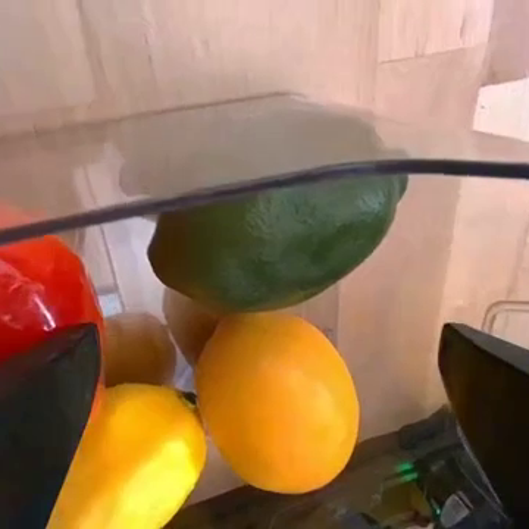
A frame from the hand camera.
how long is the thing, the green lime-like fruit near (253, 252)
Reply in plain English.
Along its longest axis, the green lime-like fruit near (253, 252) measures 0.064 meters.
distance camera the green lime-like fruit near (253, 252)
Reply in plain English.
The green lime-like fruit near (253, 252) has a depth from the camera of 0.118 meters.
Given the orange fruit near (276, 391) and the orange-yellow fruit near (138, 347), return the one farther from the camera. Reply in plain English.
Between the orange fruit near (276, 391) and the orange-yellow fruit near (138, 347), the object deeper in the scene is the orange-yellow fruit.
